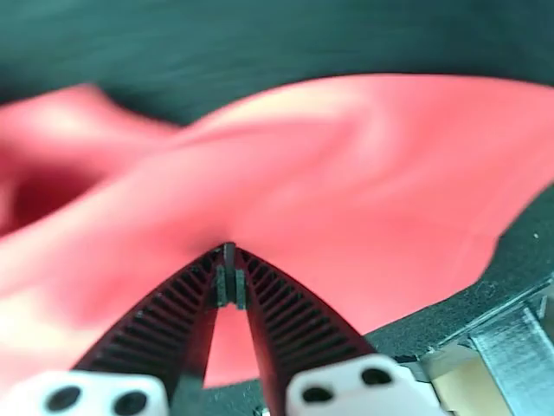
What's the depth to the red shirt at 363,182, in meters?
It's about 0.127m away.
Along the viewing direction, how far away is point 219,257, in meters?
0.130m.
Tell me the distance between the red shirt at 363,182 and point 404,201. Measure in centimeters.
Somewhere around 1.9cm.
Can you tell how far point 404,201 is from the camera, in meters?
The depth is 0.135m.
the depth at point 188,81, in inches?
3.9in.
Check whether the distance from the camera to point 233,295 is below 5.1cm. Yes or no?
No
